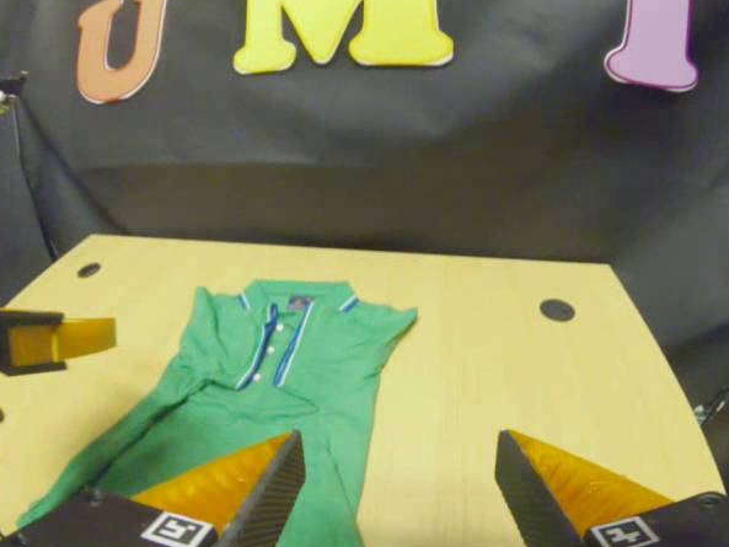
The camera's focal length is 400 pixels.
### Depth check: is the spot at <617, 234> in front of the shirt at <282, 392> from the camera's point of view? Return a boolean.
false

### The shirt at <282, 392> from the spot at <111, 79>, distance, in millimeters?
about 746 mm

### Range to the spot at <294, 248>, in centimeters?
about 69.7 cm

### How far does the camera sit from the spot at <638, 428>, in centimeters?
about 31.8 cm

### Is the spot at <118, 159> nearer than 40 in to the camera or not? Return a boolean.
true

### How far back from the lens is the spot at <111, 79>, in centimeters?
about 59.7 cm

